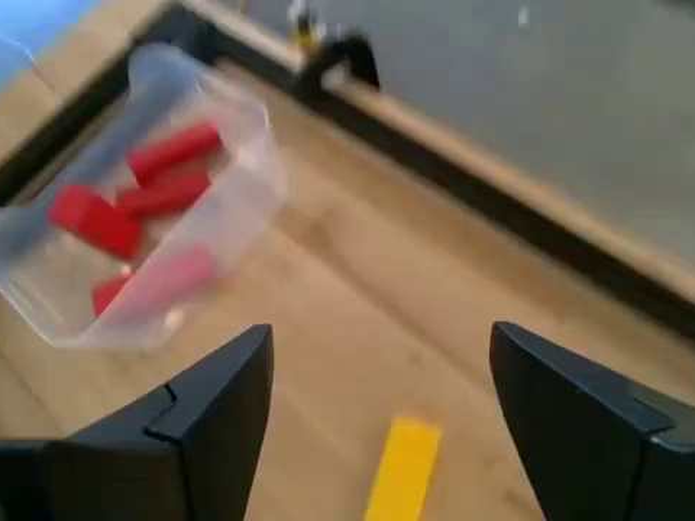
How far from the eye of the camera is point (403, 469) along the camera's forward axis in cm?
27.4

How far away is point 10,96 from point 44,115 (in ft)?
0.19

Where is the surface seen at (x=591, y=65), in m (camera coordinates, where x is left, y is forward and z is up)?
(-0.735, 1.412, 0.586)

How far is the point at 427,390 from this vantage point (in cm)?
30.2

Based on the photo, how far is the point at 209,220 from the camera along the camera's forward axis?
30.4 cm

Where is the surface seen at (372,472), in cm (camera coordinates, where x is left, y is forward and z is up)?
(-1.6, 28.9, -13.1)

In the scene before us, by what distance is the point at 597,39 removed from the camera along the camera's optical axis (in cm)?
144.5

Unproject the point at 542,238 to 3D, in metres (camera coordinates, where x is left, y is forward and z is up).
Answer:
(-0.132, 0.318, 0.015)

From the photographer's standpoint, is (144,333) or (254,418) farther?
(144,333)

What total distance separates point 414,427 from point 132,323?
0.19 m

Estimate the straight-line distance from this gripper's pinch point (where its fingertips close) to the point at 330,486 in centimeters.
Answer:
21.8

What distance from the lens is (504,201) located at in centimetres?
32.7

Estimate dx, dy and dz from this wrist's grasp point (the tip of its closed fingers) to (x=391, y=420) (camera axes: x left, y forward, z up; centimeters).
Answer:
(-1.9, 18.9, -8.3)

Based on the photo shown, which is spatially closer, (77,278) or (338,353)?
(338,353)

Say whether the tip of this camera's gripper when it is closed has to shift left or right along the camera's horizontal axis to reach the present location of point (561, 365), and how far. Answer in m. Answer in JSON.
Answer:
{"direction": "right", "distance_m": 0.028}

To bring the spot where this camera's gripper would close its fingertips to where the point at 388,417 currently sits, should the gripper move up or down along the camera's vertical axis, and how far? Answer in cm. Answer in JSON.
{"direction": "down", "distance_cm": 8.2}

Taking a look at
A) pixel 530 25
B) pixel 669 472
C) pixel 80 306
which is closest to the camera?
pixel 669 472

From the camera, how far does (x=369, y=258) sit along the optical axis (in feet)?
1.12

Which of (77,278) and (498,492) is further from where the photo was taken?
(77,278)

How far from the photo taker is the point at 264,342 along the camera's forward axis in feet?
0.31

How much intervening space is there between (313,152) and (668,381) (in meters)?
0.29

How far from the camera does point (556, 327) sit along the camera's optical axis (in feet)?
0.99

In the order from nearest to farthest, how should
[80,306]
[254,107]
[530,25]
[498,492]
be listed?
[498,492], [254,107], [80,306], [530,25]

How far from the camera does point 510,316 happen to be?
1.019 feet

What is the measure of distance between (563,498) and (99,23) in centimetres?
59.2

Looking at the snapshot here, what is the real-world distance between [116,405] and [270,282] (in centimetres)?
14.0

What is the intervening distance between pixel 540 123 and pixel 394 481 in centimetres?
132.9
